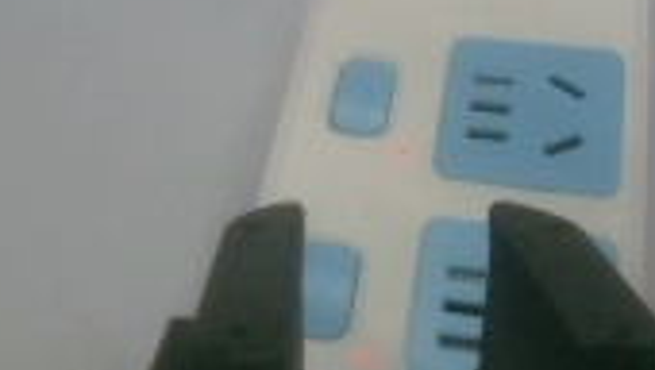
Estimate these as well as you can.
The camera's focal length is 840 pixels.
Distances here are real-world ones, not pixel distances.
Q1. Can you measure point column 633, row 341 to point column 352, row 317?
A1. My estimate is 7.8 cm.

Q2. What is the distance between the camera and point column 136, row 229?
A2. Depth: 19.1 cm.

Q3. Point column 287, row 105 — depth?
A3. Roughly 17.0 cm from the viewpoint.

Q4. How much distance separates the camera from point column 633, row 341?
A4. The camera is 7.1 cm from point column 633, row 341.

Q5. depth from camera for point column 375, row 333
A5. It's roughly 14.3 cm from the lens.

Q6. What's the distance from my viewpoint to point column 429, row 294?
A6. 14.6 cm from the camera.

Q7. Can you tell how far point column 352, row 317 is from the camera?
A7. 14.5 cm, roughly.

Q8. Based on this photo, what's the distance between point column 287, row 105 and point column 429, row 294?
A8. Around 5.0 cm, point to point.

